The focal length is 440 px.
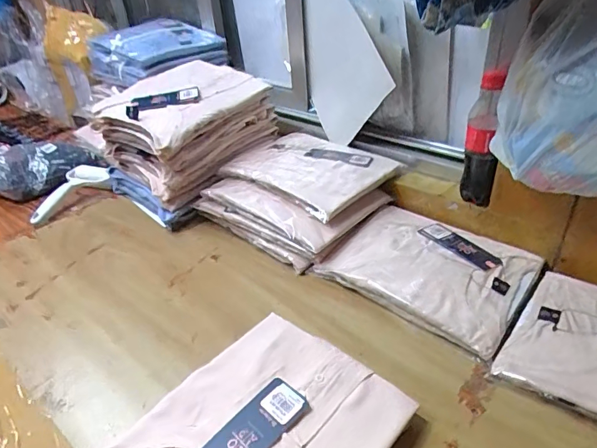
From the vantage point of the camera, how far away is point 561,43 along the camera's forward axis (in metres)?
0.44

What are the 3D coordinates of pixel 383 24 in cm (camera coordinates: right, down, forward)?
(13.7, -32.2, 70.5)

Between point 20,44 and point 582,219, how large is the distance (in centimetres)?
150.0

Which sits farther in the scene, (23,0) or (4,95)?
(4,95)

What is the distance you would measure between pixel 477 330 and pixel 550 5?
364 millimetres

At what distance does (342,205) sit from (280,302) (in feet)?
0.57

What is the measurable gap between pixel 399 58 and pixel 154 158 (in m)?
0.44

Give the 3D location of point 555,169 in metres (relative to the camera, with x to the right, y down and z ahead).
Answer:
(0.282, -0.060, 0.478)

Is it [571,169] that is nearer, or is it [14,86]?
[571,169]

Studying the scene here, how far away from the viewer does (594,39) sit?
0.41 m

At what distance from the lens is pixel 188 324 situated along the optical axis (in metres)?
0.58

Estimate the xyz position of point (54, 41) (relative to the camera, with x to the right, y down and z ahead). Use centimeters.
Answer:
(-64.4, -48.1, 115.2)

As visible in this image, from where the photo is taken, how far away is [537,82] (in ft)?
1.51

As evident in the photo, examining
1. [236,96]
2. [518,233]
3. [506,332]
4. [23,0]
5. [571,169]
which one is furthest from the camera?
[23,0]

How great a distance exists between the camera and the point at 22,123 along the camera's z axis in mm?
1382

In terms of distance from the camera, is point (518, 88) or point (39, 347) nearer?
point (518, 88)

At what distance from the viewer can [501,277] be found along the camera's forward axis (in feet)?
1.95

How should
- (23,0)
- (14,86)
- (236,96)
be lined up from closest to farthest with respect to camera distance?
(236,96) < (23,0) < (14,86)

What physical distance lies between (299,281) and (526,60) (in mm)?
394

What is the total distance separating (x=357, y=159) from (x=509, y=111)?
0.30 metres

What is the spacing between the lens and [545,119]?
1.515 feet

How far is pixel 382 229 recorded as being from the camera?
681 millimetres

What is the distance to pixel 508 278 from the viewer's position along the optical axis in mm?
592
